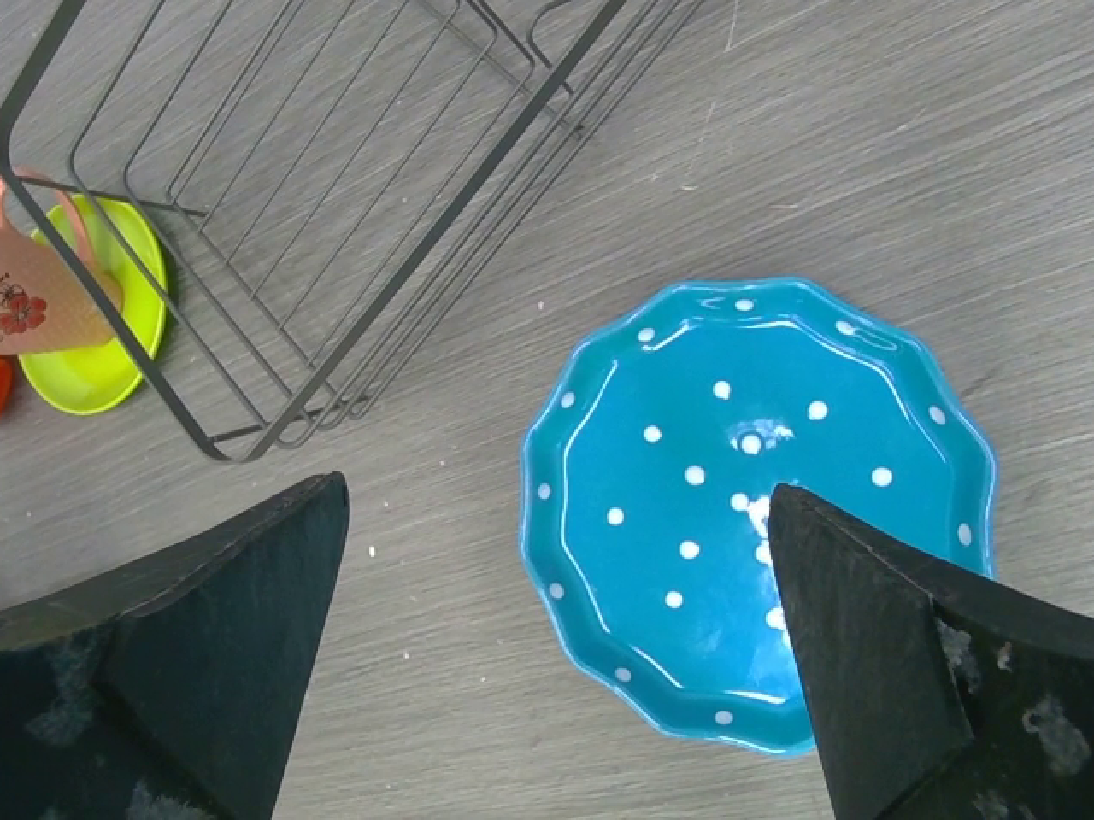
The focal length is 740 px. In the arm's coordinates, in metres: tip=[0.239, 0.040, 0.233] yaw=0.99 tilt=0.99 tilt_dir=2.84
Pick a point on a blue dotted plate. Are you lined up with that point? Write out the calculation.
Blue dotted plate: pixel (670, 434)
Spot straight below the gripper: (727, 473)
Gap right in the picture ≈ -0.025 m
Gap up in the picture ≈ 0.017 m
Picture right, in the arm's axes = (cos(yaw), sin(yaw)) = (cos(0.99), sin(0.99)) = (0.549, 0.836)
Picture up, in the arm's axes = (-sin(yaw), cos(yaw)) = (-0.836, 0.549)
Move = gap right * picture right + gap up * picture up = -0.025 * (0.549, 0.836) + 0.017 * (-0.836, 0.549) = (-0.028, -0.012) m
New position = tip + move = (0.239, 0.040) + (-0.028, -0.012) = (0.211, 0.028) m
Distance to move = sqrt((-0.028)^2 + (-0.012)^2) = 0.030 m
Lined up (within 0.02 m)? 0.030 >= 0.02, so no
